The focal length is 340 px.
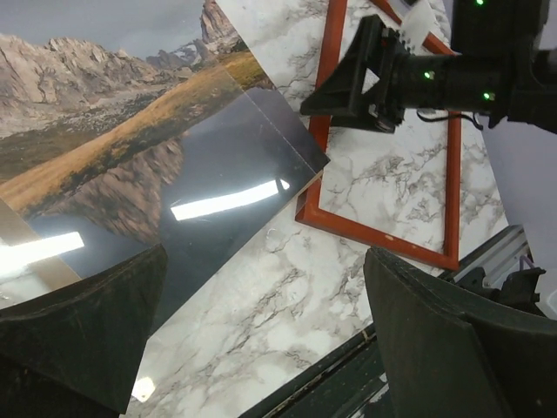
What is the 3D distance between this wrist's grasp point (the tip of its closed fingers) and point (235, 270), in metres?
0.236

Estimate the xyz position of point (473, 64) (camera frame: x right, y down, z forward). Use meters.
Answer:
(0.181, -0.140, 0.317)

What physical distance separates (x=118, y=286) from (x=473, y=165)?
75.1 cm

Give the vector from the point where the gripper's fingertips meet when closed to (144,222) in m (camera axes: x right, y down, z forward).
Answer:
(-0.125, -0.010, 0.178)

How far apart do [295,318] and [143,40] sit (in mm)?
350

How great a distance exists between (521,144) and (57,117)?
811 millimetres

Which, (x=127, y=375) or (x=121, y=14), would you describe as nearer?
(x=127, y=375)

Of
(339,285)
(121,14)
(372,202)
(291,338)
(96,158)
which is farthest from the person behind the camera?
(372,202)

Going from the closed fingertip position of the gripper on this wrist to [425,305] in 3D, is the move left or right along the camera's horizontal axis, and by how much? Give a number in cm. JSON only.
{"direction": "right", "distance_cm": 4.4}

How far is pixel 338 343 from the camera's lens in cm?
44.1

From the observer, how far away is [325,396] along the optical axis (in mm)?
420

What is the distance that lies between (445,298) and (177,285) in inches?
11.40

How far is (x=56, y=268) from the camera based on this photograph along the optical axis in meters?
0.284

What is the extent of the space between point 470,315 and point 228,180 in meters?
0.329

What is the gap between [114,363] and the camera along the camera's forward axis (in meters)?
0.102

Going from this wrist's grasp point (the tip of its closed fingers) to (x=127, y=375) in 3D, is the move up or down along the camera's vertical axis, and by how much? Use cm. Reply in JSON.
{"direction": "down", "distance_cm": 3.5}

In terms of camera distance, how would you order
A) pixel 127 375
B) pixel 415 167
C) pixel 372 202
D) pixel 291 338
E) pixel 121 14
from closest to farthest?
pixel 127 375 → pixel 121 14 → pixel 291 338 → pixel 372 202 → pixel 415 167

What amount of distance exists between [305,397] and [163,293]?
0.714 ft

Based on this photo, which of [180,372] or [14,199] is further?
[180,372]

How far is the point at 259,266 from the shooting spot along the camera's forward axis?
394mm

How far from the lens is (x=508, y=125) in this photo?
709 mm

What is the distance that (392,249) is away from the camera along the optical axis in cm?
50.0

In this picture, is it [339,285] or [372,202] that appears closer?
[339,285]

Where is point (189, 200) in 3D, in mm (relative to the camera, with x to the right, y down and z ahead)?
(-95, -13, 354)

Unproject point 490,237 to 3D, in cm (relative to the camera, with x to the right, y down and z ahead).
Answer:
(42.9, 4.9, 69.2)

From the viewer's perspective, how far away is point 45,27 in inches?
11.93

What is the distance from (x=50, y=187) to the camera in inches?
11.37
